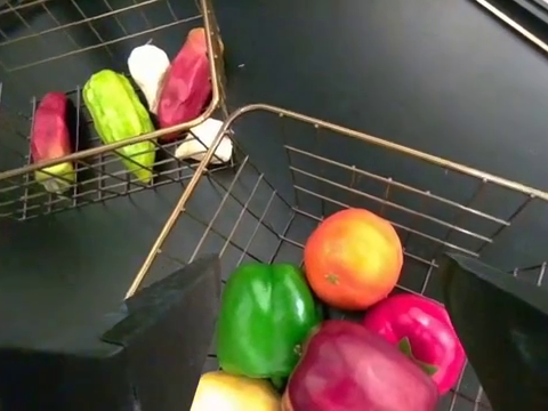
**By how much does the camera's distance to the spot at [178, 34] exceed its distance to the spot at [386, 331]?
[A] 227 millimetres
[B] 144 millimetres**
[A] 227 millimetres

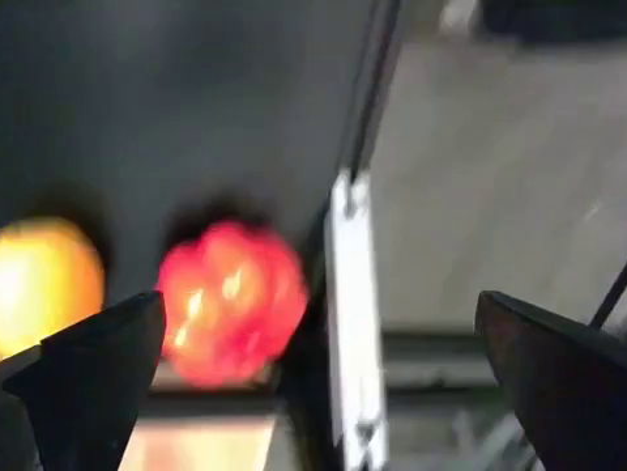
**By how much does the camera's distance to the spot at [534, 296] exceed its distance to the spot at [350, 349]?
[A] 126 millimetres
[B] 264 millimetres**
[A] 126 millimetres

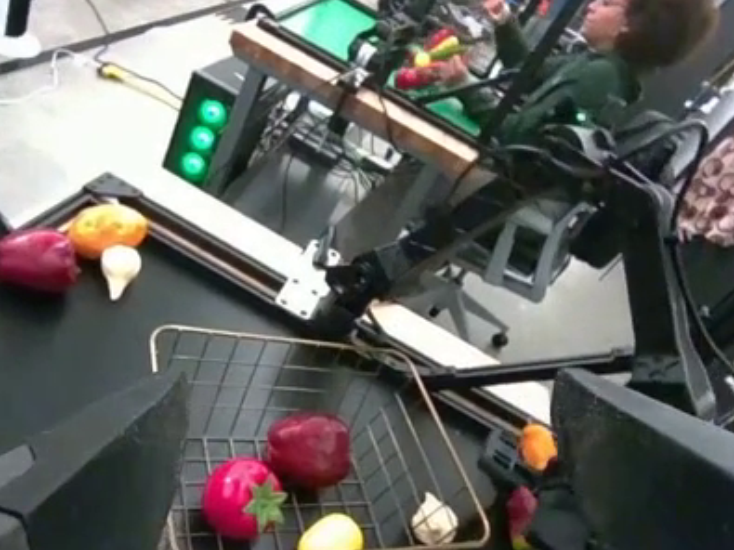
**By how much does the camera's distance to the spot at [2, 190] exceed its distance to the spot at [415, 489]?
[A] 632 millimetres
[B] 2724 millimetres
[C] 1312 millimetres
[D] 304 millimetres**
[C] 1312 millimetres

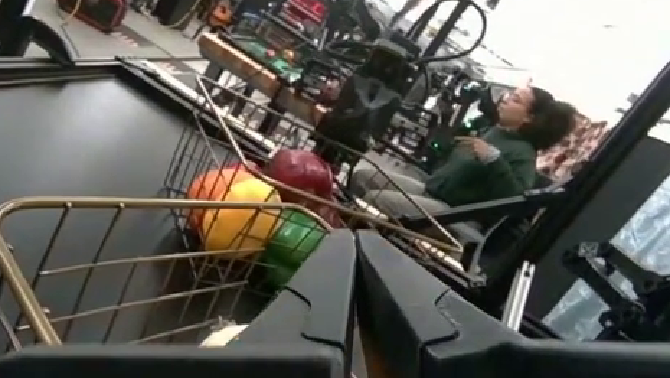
**By how much does the camera's distance to the spot at [124, 19] exceed its distance to the spot at [644, 225]?
[A] 1640 millimetres
[B] 2459 millimetres**
[A] 1640 millimetres

